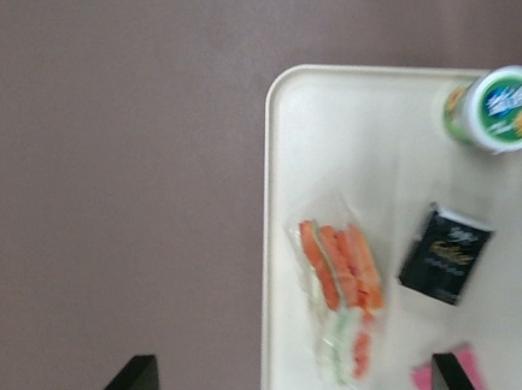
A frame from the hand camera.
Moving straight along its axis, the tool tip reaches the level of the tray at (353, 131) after 243 mm.
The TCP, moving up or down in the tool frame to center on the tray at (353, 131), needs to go 79 mm up.
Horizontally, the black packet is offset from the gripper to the right.
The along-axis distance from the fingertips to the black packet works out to 217 mm.
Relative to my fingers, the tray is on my right.
